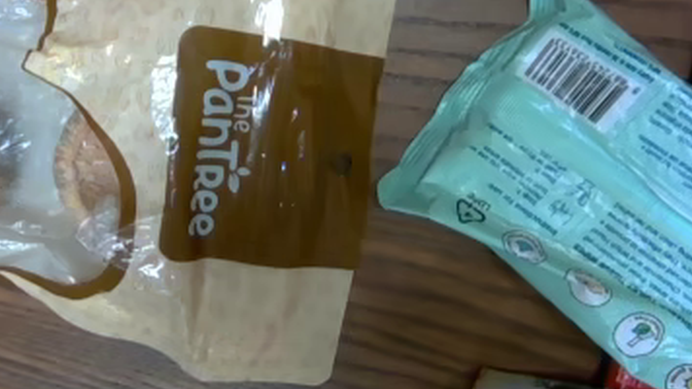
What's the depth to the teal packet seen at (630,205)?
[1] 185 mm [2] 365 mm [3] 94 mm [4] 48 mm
[1]
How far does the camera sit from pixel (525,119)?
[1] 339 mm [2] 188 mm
[2]
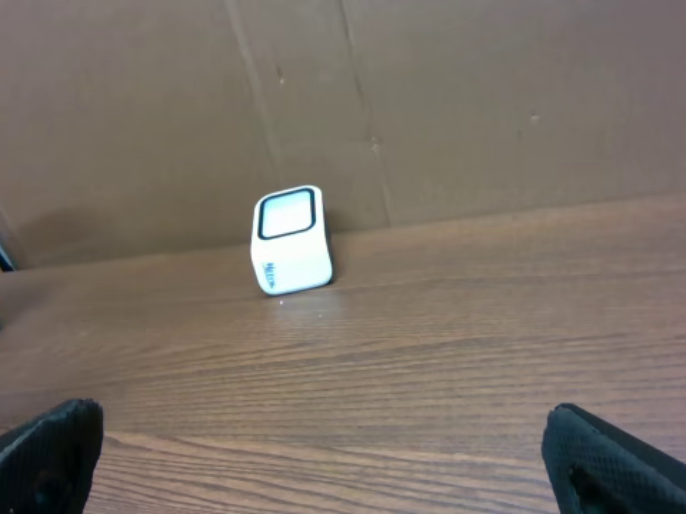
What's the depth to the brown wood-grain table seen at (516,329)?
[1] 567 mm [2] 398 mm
[2]
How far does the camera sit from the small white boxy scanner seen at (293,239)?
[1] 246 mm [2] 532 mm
[2]
